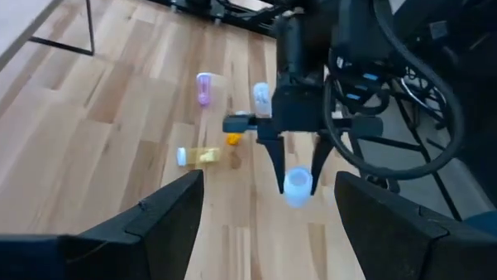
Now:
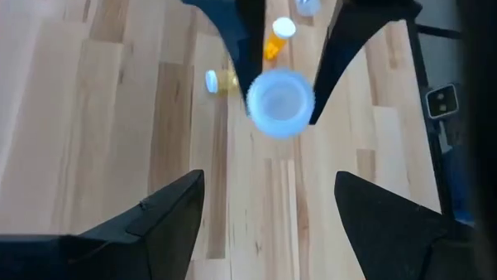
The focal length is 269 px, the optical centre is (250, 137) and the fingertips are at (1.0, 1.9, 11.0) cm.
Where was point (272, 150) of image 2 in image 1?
[230, 218]
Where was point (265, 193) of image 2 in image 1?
[221, 259]
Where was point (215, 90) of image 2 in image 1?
[183, 164]
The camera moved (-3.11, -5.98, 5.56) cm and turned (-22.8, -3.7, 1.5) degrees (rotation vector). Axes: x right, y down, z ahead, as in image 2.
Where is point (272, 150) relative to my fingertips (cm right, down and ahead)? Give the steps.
In image 1: (230, 218)
Lens distortion: small
Corrected for the turn = (230, 218) rotated by (22.8, 3.7, -1.5) degrees = (249, 109)
Parallax in y = 109 - 150 = -41 px
Pixels from centre = 109 - 137 = -28 px
Depth = (focal length * move down - pixels from centre * move ahead) / parallax = (269 * (-5.98) - (-28) * 5.56) / (-41) = (-1608.62 - (-155.68)) / (-41) = -1452.94 / (-41) = 35.4 cm
Right of the camera = (x - centre x) * depth / focal length = (272 - 250) * 35.4 / 269 = 2.9 cm
Down from the camera = (y - centre y) * depth / focal length = (150 - 137) * 35.4 / 269 = 1.7 cm
From the fingertips = (right, down, depth) - fingertips = (2.9, 1.7, 35.4) - (1.0, 1.9, 11.0) = (1.9, -0.2, 24.4) cm
Between the fingers? no
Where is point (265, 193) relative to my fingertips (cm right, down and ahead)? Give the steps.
In image 1: (221, 259)
Lens distortion: small
Corrected for the turn = (221, 259) rotated by (22.8, 3.7, -1.5) degrees = (242, 145)
Parallax in y = 145 - 193 = -48 px
Pixels from centre = 145 - 137 = 8 px
Depth = (focal length * move down - pixels from centre * move ahead) / parallax = (269 * (-5.98) - 8 * 5.56) / (-48) = (-1608.62 - 44.48) / (-48) = -1653.1 / (-48) = 34.4 cm
Right of the camera = (x - centre x) * depth / focal length = (265 - 250) * 34.4 / 269 = 1.9 cm
Down from the camera = (y - centre y) * depth / focal length = (193 - 137) * 34.4 / 269 = 7.2 cm
From the fingertips = (right, down, depth) - fingertips = (1.9, 7.2, 34.4) - (1.0, 1.9, 11.0) = (0.9, 5.3, 23.4) cm
Between the fingers? no
